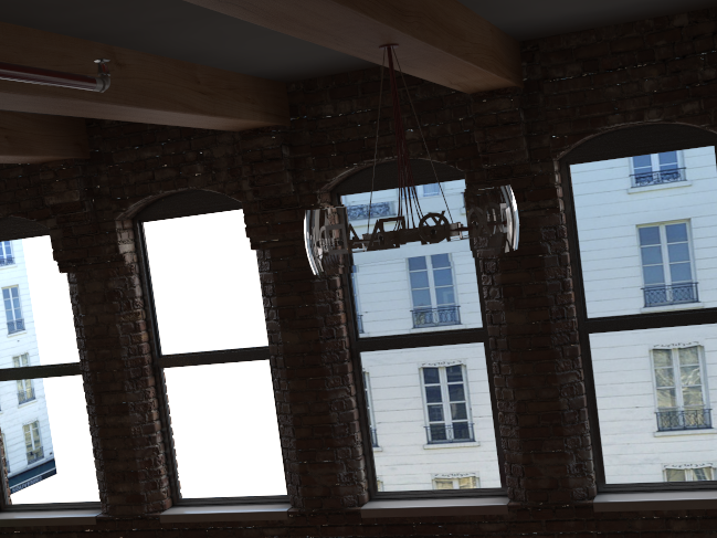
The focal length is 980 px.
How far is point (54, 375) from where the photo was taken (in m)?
7.12

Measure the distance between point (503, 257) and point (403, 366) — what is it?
100 cm

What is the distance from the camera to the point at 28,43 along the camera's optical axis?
386 cm

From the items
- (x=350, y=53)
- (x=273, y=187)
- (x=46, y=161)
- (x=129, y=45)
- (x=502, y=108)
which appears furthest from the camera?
(x=46, y=161)

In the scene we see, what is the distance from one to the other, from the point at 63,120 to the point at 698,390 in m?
4.27

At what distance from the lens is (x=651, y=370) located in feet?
18.5

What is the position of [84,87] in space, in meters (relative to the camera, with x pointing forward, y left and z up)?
(3.17, 0.87, 0.57)

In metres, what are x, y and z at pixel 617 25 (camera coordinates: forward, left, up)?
(5.34, -1.43, 1.34)

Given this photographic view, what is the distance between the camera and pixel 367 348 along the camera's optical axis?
625cm

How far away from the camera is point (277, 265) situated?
6241 millimetres

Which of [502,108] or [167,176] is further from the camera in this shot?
[167,176]

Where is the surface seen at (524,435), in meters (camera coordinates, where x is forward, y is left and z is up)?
(5.78, -0.99, -0.99)

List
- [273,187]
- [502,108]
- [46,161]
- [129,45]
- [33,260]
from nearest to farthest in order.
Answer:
[129,45], [502,108], [273,187], [46,161], [33,260]

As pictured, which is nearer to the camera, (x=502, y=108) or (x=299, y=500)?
(x=502, y=108)

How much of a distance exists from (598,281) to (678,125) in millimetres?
1008

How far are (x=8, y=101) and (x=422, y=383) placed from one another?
3173mm

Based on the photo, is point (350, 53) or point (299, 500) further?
point (299, 500)

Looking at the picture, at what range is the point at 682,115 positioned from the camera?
17.3 feet

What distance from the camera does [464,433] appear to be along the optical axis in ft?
20.0

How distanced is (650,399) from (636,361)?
0.77ft

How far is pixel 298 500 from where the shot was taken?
6372 mm

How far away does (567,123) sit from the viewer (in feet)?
18.0

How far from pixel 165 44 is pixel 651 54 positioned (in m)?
2.61
